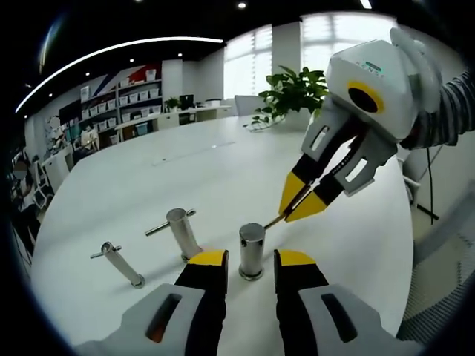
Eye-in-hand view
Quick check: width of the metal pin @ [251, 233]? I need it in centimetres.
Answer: around 2 cm
